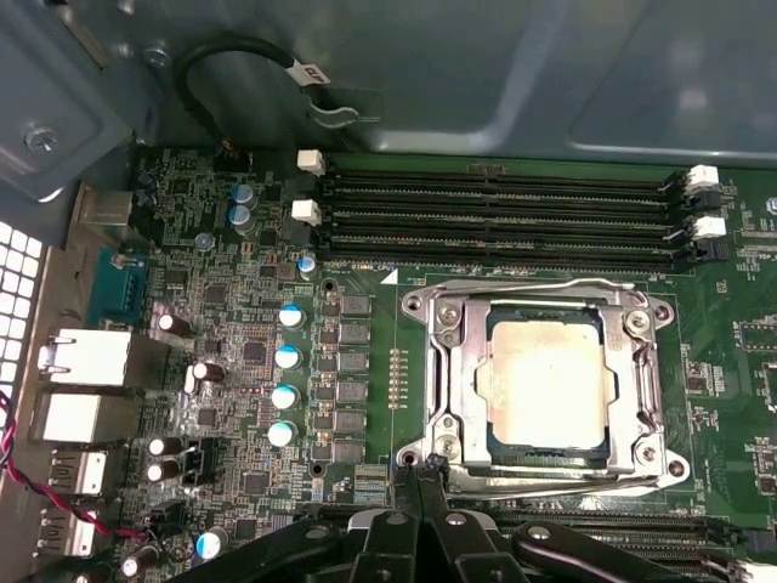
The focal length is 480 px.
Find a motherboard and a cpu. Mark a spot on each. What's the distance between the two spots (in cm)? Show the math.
Motherboard: at (244, 352), depth ~ 17.8 cm
Cpu: at (543, 383), depth ~ 16.9 cm
Offset in the image plane ~ 10.8 cm
Depth offset = 17.8 - 16.9 = 0.9 cm
Distance = sqrt(offset in the image plane**2 + depth offset**2) = sqrt(10.8**2 + 0.9**2) = 10.8 cm
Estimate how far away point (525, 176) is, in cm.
19.3
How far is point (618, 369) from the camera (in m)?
0.17
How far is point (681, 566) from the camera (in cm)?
15.8
